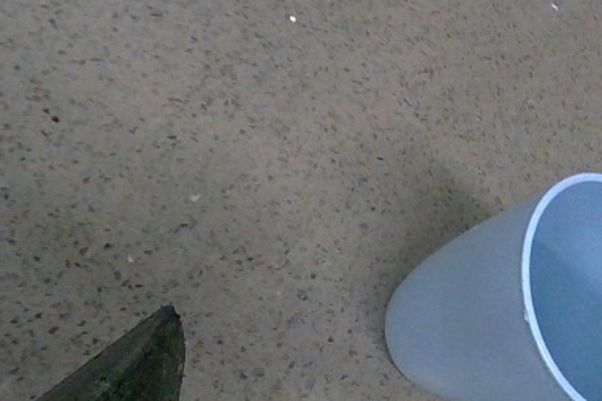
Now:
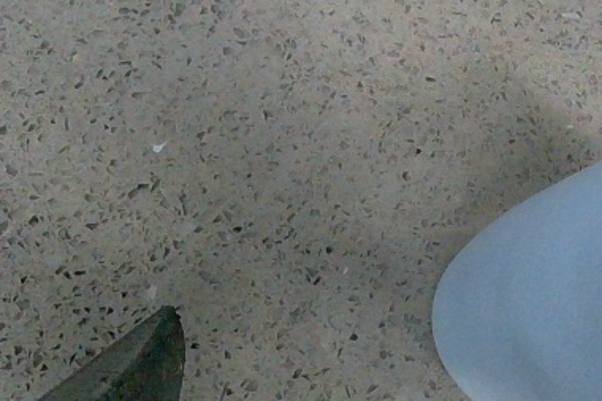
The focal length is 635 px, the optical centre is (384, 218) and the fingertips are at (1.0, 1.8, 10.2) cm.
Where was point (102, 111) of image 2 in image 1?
[155, 170]
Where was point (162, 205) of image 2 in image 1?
[197, 239]
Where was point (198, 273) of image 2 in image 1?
[223, 289]
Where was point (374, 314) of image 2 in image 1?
[345, 323]
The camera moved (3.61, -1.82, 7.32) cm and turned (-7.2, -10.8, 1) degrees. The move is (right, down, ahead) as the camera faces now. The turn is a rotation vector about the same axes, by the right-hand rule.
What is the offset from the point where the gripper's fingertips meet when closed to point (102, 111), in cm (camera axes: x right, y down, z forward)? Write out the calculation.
Match in image 1: (155, 170)
Lens distortion: small
With the camera's turn undone = (155, 170) rotated by (7.2, 10.8, -1) degrees = (279, 96)
Shift in x = 279 - 102 = 177 px
Pixels from centre = 279 - 384 = -105 px
Depth = (focal length · move right - pixels from centre · move ahead) / shift = (635 · 3.61 - (-105) · 7.32) / 177 = (2292.35 - (-768.6)) / 177 = 3060.95 / 177 = 17.3 cm
Right of the camera = (x - centre x) · depth / focal length = (102 - 384) · 17.3 / 635 = -7.7 cm
Down from the camera = (y - centre y) · depth / focal length = (111 - 218) · 17.3 / 635 = -2.9 cm
Offset = (right, down, depth) - fingertips = (-7.7, -2.9, 17.3) - (1.0, 1.8, 10.2) = (-8.7, -4.7, 7.1) cm
Would closing now pinch that exact spot? no
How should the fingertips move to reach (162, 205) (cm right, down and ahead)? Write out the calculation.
Match in image 1: (197, 239)
Lens distortion: small
With the camera's turn undone = (197, 239) rotated by (7.2, 10.8, -1) degrees = (321, 162)
Shift in x = 321 - 162 = 159 px
Pixels from centre = 321 - 384 = -63 px
Depth = (focal length · move right - pixels from centre · move ahead) / shift = (635 · 3.61 - (-63) · 7.32) / 159 = (2292.35 - (-461.16)) / 159 = 2753.51 / 159 = 17.3 cm
Right of the camera = (x - centre x) · depth / focal length = (162 - 384) · 17.3 / 635 = -6.0 cm
Down from the camera = (y - centre y) · depth / focal length = (205 - 218) · 17.3 / 635 = -0.4 cm
Offset = (right, down, depth) - fingertips = (-6.0, -0.4, 17.3) - (1.0, 1.8, 10.2) = (-7.0, -2.2, 7.1) cm
Would closing now pinch that exact spot? no
